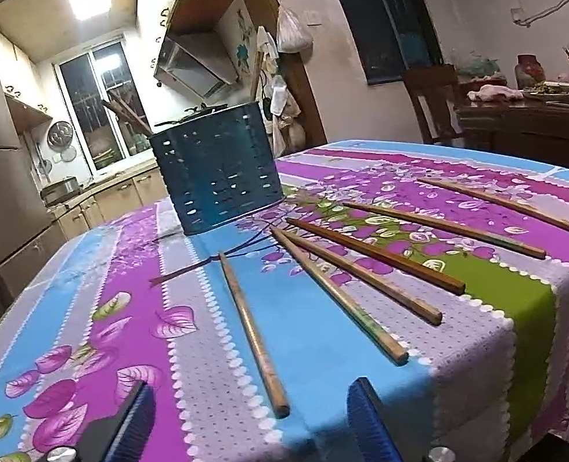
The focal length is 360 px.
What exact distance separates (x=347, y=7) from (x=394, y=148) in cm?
154.6

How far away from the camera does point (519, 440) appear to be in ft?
0.602

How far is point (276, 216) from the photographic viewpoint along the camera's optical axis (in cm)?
43.2

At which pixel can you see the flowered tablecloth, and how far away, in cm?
(111, 334), 25.9 cm

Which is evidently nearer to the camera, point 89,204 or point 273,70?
point 273,70

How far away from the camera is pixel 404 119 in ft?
6.446

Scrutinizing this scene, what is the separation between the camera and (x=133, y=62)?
3252 millimetres

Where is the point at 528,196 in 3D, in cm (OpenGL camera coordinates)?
(25.3, 4.7, -30.9)

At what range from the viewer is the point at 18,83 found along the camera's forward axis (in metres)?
1.979

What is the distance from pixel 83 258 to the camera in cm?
53.7

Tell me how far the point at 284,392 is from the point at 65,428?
137mm

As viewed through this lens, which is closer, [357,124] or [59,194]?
[357,124]

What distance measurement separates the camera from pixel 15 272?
2.637 feet

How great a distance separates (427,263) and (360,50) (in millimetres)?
1922

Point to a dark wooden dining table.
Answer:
[558, 121]

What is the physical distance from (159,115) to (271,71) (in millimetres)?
2126

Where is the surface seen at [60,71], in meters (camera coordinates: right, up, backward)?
(-2.243, 1.792, -2.940)

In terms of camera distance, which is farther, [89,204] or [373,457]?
[89,204]

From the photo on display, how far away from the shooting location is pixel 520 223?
0.259 meters

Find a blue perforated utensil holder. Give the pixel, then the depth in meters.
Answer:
(215, 179), 0.450 meters
